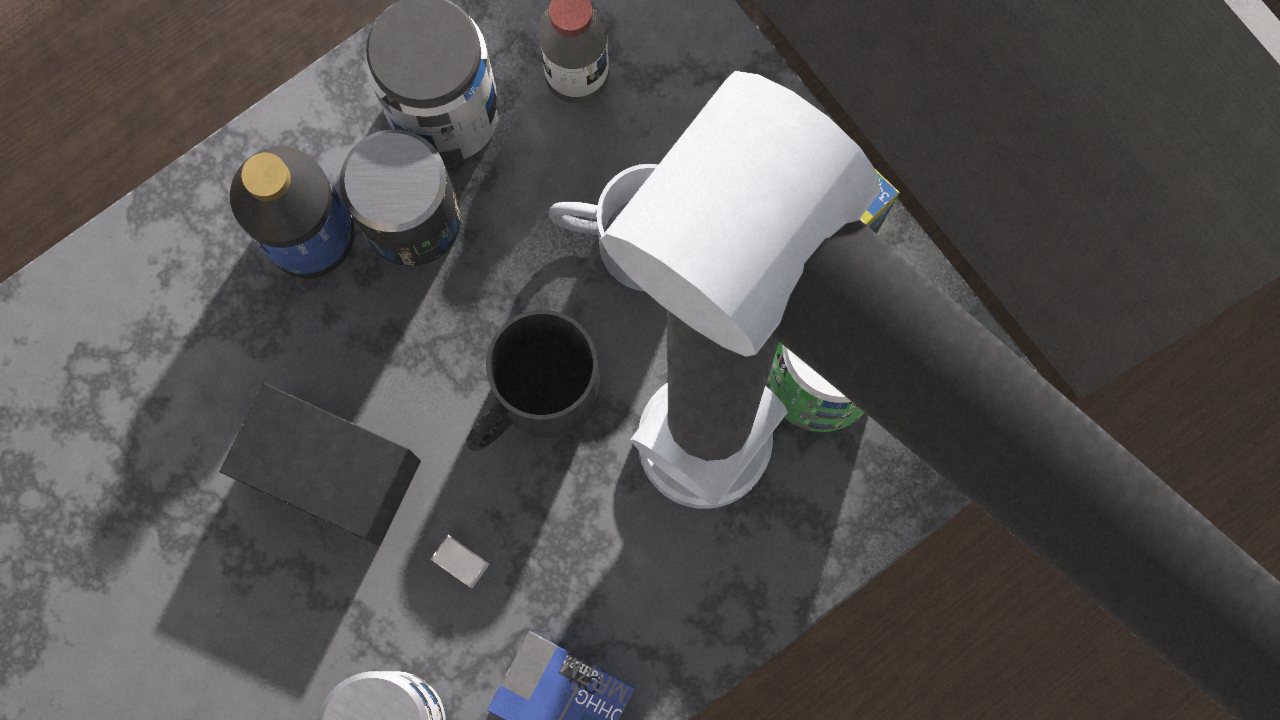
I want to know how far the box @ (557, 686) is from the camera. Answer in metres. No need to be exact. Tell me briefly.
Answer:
1.2 m, roughly.
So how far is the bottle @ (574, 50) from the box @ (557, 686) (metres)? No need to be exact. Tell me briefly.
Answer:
Around 0.4 m.
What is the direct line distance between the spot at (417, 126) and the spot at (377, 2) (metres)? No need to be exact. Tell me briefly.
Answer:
Estimated: 0.8 m.
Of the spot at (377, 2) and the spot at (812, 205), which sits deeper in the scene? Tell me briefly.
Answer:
The spot at (377, 2) is farther.
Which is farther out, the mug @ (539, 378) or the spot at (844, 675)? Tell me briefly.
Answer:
The spot at (844, 675).
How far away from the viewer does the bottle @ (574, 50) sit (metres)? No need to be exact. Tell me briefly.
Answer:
1.2 m, roughly.
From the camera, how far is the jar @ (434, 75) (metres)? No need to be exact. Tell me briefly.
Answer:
Close to 1.2 m.
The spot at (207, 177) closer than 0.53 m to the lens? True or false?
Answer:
False.
